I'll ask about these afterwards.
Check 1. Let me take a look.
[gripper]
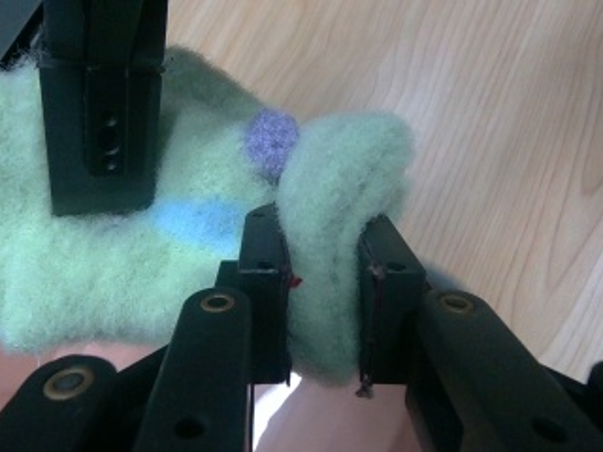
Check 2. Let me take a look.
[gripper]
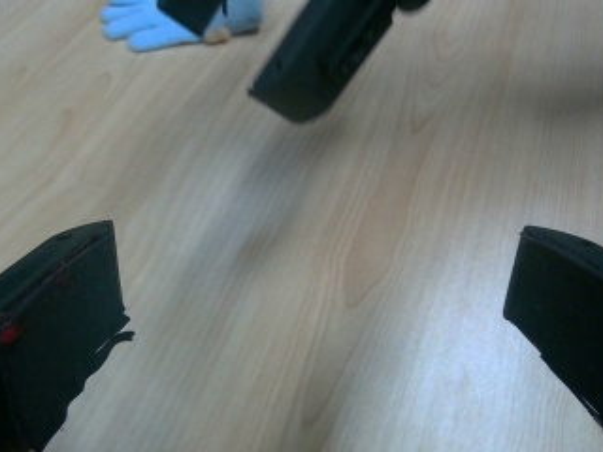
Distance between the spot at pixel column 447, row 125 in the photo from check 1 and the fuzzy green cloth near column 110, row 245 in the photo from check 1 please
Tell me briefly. Roughly 20.7 cm in a straight line.
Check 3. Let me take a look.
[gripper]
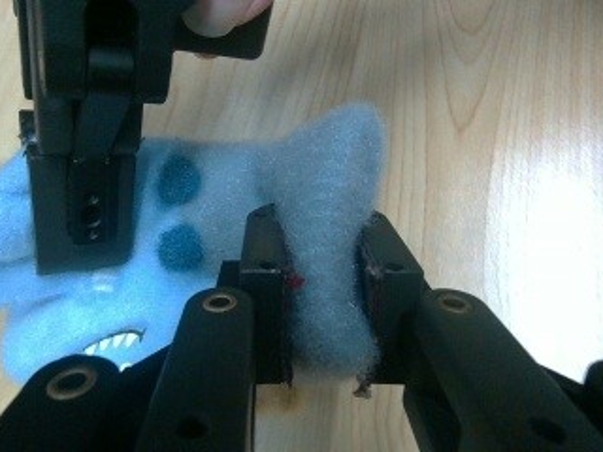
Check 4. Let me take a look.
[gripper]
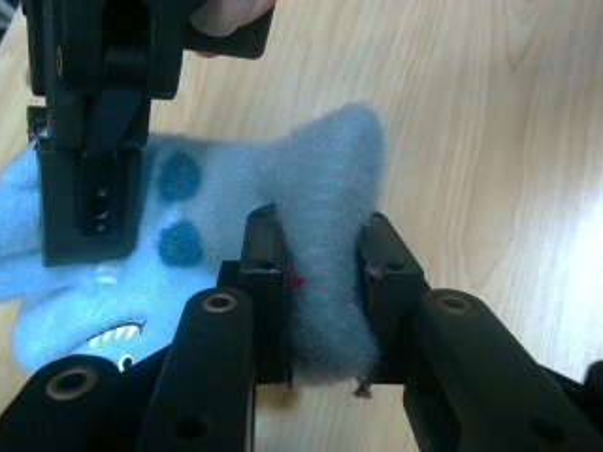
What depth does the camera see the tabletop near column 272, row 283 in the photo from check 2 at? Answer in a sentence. It's roughly 21.2 cm from the lens.
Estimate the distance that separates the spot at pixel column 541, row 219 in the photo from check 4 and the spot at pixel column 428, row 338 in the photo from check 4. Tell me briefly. About 17.3 cm, straight-line.
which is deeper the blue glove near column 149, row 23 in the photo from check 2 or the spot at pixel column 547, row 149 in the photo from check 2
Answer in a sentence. It's the blue glove near column 149, row 23 in the photo from check 2.
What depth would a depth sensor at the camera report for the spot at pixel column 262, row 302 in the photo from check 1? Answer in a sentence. That's 7.5 cm.
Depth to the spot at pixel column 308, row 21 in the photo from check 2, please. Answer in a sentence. It's 10.5 cm away.
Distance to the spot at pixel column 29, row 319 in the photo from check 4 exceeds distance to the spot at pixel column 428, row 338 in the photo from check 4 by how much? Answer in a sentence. Depth difference is 3.1 cm.
